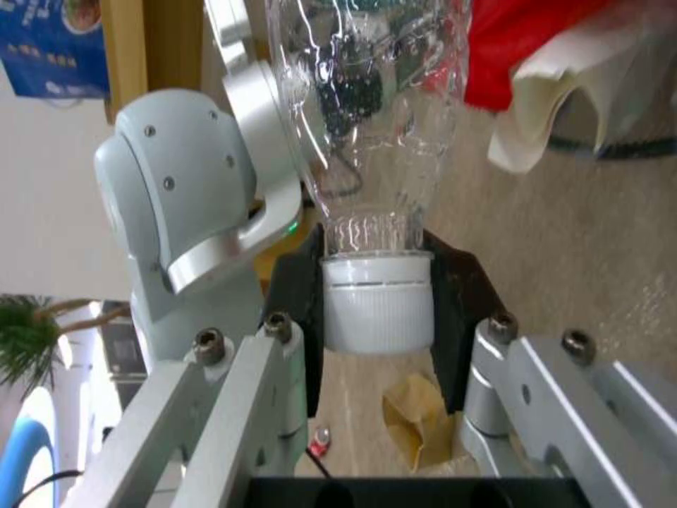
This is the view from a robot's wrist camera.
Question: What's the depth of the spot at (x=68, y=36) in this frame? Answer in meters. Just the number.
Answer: 0.996

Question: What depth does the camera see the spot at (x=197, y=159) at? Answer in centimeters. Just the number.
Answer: 21.4

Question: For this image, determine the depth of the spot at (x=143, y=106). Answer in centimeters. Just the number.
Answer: 21.4

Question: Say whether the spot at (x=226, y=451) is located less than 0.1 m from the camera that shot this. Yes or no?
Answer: Yes

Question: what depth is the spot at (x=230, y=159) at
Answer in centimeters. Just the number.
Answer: 22.4

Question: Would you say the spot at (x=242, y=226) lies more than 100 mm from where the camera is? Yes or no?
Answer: Yes

